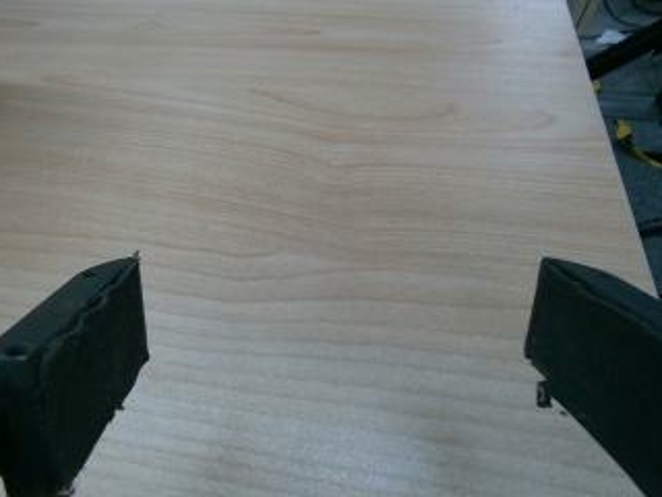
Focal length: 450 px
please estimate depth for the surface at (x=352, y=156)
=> Around 19.8 cm.
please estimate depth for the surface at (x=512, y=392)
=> Around 14.0 cm.
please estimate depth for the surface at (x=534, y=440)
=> Around 13.2 cm.
